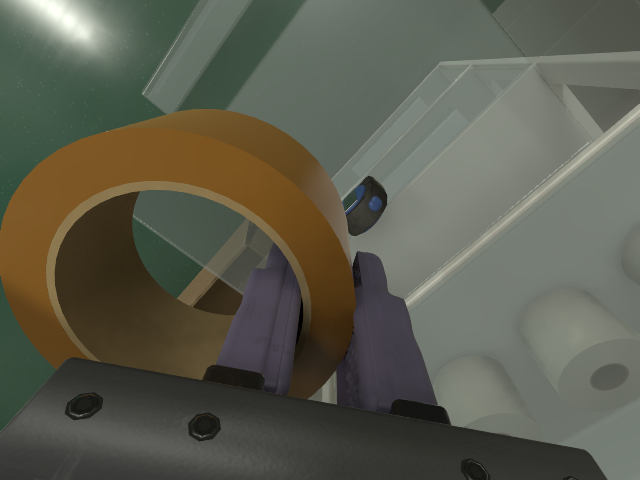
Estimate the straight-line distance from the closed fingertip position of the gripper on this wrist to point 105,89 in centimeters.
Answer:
96.3

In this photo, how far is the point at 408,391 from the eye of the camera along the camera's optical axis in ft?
0.275

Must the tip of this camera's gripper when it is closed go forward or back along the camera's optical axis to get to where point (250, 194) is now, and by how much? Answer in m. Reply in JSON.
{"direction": "back", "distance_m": 0.055}

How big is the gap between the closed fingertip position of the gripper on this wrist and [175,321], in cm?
6.7

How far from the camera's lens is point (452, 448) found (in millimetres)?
62

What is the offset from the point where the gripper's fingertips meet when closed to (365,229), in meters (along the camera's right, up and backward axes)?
(0.056, 0.027, -0.307)

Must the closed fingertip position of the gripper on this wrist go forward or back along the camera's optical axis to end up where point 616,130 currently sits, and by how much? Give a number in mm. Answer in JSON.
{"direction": "forward", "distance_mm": 112}

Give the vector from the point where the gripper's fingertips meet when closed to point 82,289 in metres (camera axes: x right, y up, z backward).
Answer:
(-0.082, -0.003, 0.028)

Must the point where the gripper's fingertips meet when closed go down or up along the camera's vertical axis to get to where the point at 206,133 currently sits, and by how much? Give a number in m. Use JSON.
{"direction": "up", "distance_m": 0.041}

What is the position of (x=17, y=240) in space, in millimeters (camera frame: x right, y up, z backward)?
(-87, 0, -106)

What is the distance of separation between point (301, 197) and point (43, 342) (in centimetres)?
10.0

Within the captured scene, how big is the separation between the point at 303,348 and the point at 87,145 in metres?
0.084

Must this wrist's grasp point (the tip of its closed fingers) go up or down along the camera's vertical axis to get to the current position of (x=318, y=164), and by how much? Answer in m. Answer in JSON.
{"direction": "up", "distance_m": 0.042}

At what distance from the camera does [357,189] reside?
1.572ft

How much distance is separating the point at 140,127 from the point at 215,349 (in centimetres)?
9.5

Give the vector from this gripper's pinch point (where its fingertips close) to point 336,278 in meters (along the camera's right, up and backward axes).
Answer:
(0.004, 0.003, 0.045)

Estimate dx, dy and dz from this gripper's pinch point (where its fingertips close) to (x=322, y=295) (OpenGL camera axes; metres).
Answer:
(0.000, -0.003, 0.042)

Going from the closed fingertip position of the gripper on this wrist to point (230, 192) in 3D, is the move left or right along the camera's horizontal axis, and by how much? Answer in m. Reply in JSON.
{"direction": "left", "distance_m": 0.025}

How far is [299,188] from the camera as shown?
9.7cm

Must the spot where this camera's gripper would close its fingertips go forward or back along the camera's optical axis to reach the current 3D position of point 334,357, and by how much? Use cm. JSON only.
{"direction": "back", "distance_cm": 3.2}
